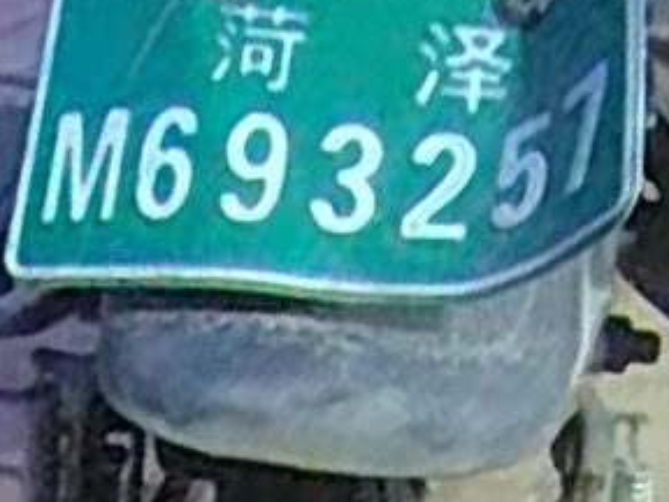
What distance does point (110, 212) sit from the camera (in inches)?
18.59

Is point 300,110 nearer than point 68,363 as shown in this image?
Yes

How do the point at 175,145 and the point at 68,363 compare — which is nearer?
the point at 175,145

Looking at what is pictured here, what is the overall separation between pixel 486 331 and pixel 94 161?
0.115 meters

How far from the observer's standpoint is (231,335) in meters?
0.460

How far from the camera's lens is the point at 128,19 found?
0.490 meters

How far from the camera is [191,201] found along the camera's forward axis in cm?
46.5

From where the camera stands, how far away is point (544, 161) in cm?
44.4

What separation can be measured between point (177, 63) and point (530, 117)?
96 mm

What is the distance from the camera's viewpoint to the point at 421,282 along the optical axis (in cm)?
44.1

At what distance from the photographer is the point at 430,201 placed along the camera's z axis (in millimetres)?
459

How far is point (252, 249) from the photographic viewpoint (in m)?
0.456

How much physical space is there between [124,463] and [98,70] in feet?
0.756

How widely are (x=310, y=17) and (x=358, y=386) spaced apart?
0.351 feet

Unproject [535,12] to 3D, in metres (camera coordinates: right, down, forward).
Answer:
(0.053, -0.063, 0.479)

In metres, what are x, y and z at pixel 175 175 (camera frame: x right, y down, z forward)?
(-0.042, -0.020, 0.468)

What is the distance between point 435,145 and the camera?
465 millimetres

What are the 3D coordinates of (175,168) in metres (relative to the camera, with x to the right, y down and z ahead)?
(-0.042, -0.022, 0.469)

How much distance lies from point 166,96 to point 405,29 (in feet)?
0.224

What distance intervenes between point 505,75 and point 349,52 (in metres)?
0.043

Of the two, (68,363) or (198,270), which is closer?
(198,270)
